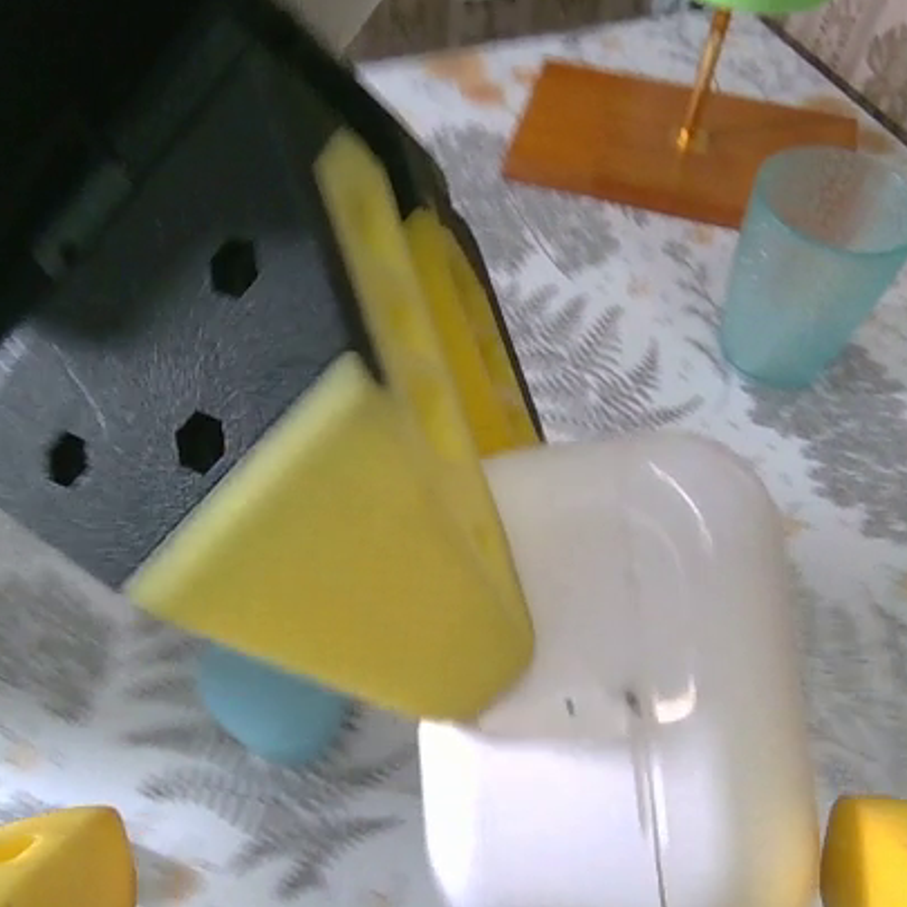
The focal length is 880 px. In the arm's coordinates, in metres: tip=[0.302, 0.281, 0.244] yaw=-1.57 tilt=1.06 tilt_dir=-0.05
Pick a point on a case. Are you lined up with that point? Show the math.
Case: at (641, 737)
Where the gripper would land if it went straight down: (478, 845)
Offset right in the image ≈ 0.015 m
Offset up in the image ≈ 0.007 m
Image right, in the arm's axes = (cos(yaw), sin(yaw)) = (cos(-1.57), sin(-1.57)) = (0.001, -1.000)
Image up, in the arm's axes = (-sin(yaw), cos(yaw)) = (1.000, 0.001)
Move = offset right * image right + offset up * image up = 0.015 * (0.001, -1.000) + 0.007 * (1.000, 0.001) = (0.007, -0.015) m
Target = tip + move = (0.302, 0.281) + (0.007, -0.015) = (0.309, 0.266) m
Distance to move = sqrt(0.007^2 + (-0.015)^2) = 0.017 m
Lined up (within 0.02 m)? 0.017 < 0.02, so yes
